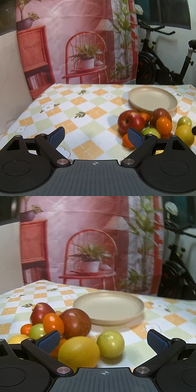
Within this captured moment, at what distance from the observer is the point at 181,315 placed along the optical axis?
33.6 centimetres

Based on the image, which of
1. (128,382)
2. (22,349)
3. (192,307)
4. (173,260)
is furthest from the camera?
(173,260)

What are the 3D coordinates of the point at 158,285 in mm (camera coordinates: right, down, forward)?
(618, -90, 1292)

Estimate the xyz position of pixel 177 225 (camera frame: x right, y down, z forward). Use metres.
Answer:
(0.834, -0.740, 1.121)

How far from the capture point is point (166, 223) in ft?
3.526

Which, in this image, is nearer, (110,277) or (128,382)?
(128,382)

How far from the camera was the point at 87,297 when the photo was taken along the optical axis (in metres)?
0.432

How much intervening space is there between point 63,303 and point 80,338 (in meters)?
0.266

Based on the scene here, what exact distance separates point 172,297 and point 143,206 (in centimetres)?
94.4

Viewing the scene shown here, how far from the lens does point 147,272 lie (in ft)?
3.953

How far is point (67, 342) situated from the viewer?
0.179 metres

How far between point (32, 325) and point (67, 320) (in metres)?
0.092

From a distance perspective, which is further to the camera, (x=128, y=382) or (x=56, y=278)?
(x=56, y=278)

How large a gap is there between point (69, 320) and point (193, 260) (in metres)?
1.516

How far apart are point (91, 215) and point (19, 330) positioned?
92.9cm

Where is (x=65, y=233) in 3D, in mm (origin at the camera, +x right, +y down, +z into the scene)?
(-236, -440, 886)

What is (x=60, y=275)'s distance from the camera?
0.976 metres

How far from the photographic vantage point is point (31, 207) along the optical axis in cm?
73.4

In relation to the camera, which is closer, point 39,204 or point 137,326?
point 137,326

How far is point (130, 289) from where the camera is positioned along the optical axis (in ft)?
3.977

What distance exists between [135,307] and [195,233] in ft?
4.524

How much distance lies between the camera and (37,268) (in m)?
0.902

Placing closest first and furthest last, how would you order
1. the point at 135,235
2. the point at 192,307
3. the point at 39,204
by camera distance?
1. the point at 192,307
2. the point at 39,204
3. the point at 135,235
